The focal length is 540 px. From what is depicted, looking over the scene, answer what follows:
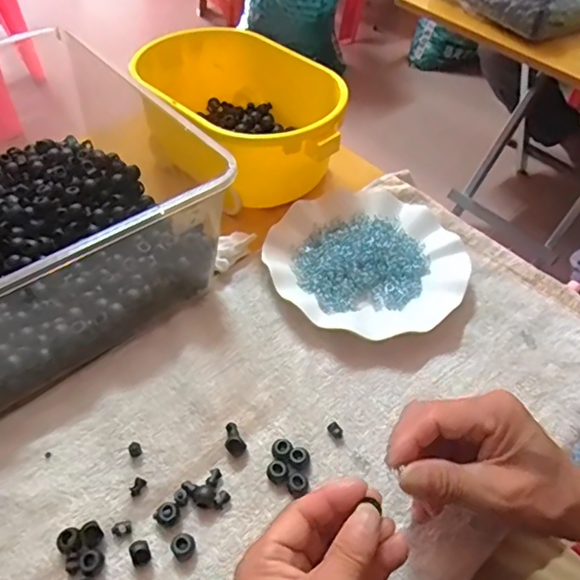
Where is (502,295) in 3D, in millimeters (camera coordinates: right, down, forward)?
(201, 5, 507)

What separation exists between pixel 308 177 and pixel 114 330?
23.6cm

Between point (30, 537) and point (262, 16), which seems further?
point (262, 16)

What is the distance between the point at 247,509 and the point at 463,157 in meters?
1.641

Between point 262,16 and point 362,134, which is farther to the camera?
point 362,134

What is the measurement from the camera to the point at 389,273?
0.498m

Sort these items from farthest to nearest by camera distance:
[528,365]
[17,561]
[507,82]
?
[507,82] > [528,365] > [17,561]

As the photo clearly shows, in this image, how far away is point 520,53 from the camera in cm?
85.8

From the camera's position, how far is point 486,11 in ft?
3.001

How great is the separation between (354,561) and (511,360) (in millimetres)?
242

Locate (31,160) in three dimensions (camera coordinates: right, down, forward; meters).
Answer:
(-0.260, -0.131, 0.538)

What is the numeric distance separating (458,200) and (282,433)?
101.6 centimetres

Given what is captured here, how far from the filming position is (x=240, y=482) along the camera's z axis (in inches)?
14.99

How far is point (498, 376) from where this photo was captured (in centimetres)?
44.2

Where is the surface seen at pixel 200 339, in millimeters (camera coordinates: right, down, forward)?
(-77, 43, 463)

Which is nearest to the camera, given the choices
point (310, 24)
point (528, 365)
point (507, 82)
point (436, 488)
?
point (436, 488)

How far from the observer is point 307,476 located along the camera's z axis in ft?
1.249

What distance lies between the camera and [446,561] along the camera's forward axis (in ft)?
1.161

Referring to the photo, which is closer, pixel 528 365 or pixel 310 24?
pixel 528 365

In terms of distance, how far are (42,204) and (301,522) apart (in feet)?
1.216

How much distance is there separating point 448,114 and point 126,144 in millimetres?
1383

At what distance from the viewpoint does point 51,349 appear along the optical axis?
400mm

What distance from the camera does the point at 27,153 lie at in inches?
21.46
